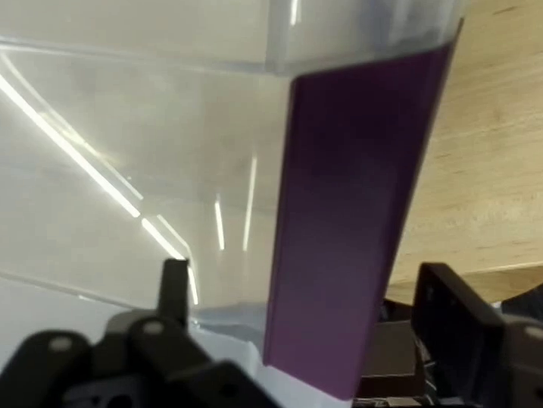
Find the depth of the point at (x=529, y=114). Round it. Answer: 28 cm
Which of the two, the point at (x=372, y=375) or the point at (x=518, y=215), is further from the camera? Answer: the point at (x=372, y=375)
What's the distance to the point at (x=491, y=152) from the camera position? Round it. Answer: 30 cm
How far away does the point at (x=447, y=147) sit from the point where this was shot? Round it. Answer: 30 cm
